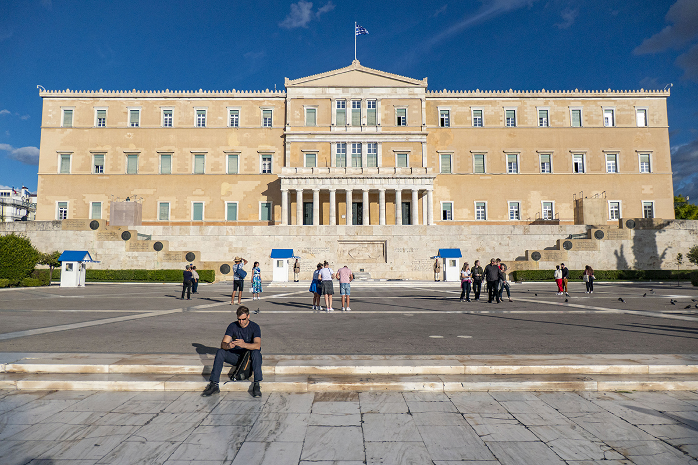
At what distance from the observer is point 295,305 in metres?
15.3

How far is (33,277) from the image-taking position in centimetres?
2478

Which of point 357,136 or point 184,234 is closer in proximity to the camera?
point 184,234

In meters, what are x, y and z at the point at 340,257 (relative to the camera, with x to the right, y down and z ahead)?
(-0.71, 2.08, 33.50)

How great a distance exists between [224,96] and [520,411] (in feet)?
157

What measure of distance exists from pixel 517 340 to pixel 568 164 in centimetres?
4387

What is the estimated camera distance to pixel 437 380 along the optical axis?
5.64 m

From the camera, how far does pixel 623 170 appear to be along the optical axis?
4497 centimetres

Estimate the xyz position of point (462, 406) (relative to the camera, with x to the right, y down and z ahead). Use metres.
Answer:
(1.41, 2.17, 4.99)

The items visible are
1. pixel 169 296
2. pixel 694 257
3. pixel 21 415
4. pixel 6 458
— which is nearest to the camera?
pixel 6 458

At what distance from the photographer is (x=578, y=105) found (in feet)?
151

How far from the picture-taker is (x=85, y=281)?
28.1 metres

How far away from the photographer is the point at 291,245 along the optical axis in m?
34.0

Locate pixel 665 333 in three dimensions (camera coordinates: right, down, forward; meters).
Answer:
(7.12, 2.28, 8.97)

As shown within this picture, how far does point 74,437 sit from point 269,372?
8.36 ft

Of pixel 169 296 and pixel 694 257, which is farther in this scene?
pixel 694 257

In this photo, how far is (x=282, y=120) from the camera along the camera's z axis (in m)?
46.1

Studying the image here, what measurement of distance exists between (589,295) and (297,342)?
17112 millimetres

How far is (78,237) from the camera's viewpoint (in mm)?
32844

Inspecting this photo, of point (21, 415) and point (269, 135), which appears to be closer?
point (21, 415)

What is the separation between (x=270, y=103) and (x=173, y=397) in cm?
4488

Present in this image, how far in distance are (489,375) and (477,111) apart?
1779 inches

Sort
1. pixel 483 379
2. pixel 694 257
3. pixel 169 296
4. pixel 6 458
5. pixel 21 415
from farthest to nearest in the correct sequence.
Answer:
pixel 694 257
pixel 169 296
pixel 483 379
pixel 21 415
pixel 6 458
